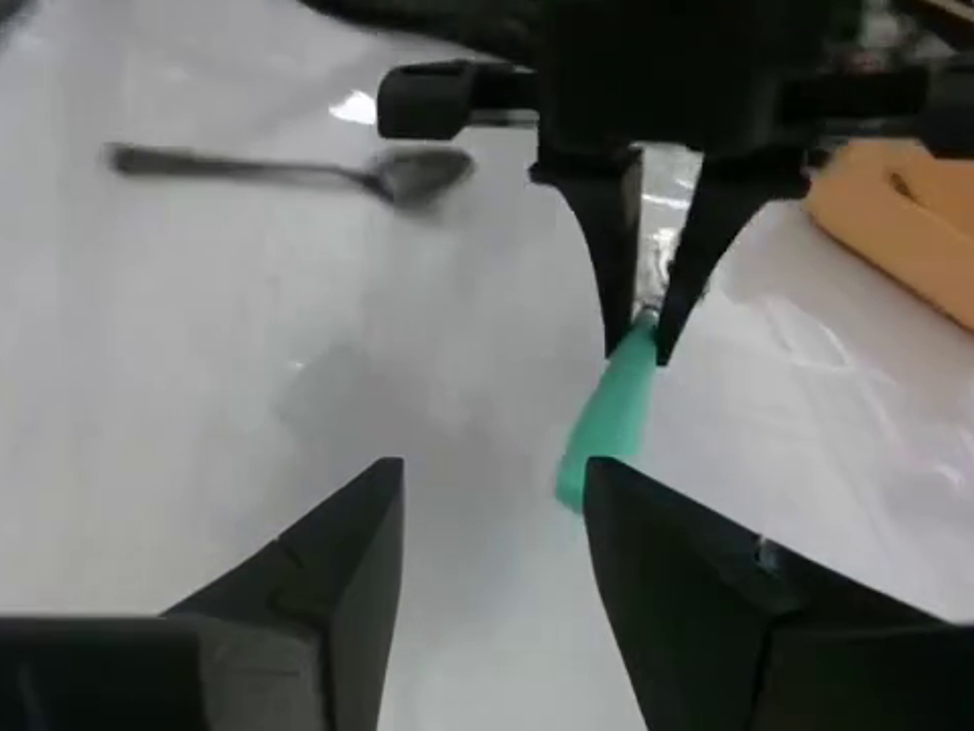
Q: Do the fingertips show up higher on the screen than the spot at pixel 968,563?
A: Yes.
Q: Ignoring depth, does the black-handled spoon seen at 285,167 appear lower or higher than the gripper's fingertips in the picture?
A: Higher.
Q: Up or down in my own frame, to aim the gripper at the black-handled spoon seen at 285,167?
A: Up.
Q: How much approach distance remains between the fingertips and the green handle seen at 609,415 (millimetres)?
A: 75 millimetres.
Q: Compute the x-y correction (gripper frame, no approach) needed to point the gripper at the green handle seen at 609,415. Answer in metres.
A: Right by 0.041 metres; down by 0.022 metres.
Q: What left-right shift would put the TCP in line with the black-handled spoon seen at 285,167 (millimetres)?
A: Left by 81 millimetres.
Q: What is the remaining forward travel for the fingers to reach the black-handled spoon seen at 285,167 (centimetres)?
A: 24.1 centimetres.
